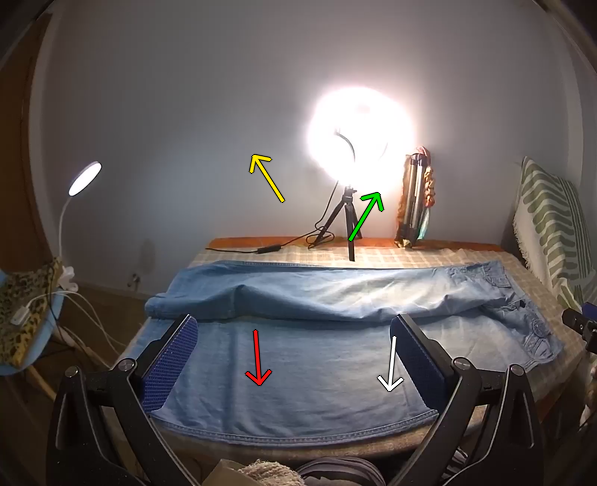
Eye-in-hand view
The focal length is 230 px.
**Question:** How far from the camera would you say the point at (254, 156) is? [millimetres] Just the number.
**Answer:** 592

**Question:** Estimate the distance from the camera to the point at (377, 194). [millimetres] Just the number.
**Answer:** 603

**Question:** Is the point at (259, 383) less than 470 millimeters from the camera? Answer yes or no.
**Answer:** Yes.

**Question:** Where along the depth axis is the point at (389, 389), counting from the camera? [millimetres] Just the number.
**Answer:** 215

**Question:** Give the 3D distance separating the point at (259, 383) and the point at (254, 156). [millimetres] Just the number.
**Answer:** 549

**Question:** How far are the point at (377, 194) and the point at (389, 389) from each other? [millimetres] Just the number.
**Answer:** 514

